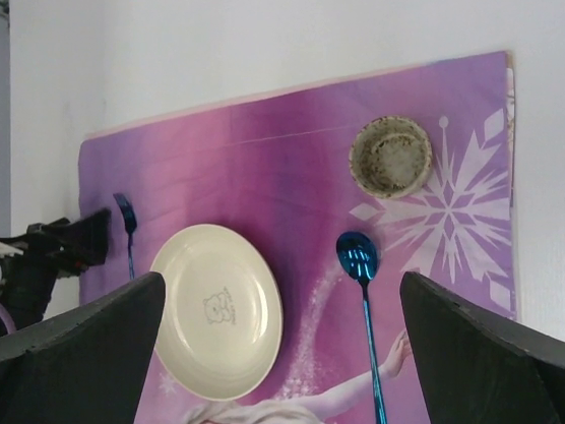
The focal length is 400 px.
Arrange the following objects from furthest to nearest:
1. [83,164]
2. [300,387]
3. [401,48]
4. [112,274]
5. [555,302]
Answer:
[83,164]
[112,274]
[300,387]
[401,48]
[555,302]

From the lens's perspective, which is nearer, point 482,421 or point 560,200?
point 482,421

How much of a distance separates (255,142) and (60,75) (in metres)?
0.411

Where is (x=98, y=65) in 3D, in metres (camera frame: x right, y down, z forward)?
(-0.278, -0.221, 0.609)

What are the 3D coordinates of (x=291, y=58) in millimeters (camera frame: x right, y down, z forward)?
(10, -169, 443)

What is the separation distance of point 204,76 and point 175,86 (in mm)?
50

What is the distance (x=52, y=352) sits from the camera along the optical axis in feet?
0.259

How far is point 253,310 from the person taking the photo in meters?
0.443

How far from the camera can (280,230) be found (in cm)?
43.6

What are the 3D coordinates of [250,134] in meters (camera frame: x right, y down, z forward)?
(-0.037, -0.089, 0.462)

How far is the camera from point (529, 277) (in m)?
0.320

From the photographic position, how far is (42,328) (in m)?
0.091

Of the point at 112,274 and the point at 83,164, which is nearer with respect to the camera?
the point at 112,274

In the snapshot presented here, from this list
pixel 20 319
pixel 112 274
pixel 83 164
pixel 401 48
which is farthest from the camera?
pixel 83 164

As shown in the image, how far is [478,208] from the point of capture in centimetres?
33.9

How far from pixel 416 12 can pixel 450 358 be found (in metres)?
0.365

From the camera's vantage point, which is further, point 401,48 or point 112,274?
point 112,274

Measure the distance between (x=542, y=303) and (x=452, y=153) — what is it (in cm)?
14.5

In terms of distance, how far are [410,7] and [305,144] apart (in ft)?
0.539

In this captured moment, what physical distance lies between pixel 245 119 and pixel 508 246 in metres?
0.304

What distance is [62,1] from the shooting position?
661mm

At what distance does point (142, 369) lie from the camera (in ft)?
0.417

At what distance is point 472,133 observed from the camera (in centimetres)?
34.7
